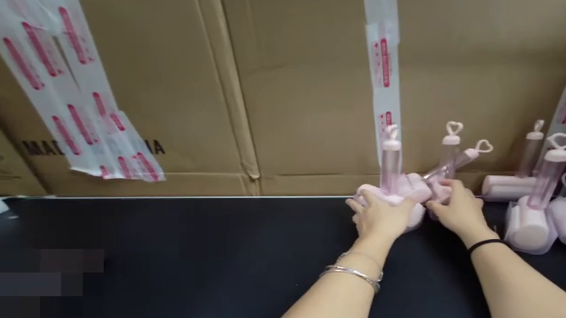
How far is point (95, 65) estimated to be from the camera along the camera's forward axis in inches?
21.82

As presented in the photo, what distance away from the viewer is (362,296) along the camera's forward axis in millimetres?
210

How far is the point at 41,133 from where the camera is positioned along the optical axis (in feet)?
2.027

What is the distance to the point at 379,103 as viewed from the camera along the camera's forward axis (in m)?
0.489

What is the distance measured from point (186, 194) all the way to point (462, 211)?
1.653ft

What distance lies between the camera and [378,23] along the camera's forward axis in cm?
45.0

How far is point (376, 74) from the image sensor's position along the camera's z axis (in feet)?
1.556

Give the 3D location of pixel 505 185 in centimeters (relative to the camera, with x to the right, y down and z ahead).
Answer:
(39.4, 5.4, 44.0)

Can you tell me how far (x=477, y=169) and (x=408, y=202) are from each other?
0.259 metres

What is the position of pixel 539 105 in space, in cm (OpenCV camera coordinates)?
(42.4, -12.7, 43.0)

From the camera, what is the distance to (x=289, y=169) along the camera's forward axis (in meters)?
0.580

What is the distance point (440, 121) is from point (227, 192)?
1.405 feet

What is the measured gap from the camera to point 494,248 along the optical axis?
0.795ft

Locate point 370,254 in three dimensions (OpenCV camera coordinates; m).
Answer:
(0.083, 0.122, 0.256)

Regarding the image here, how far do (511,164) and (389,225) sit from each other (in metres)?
0.354

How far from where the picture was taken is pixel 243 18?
1.615 ft
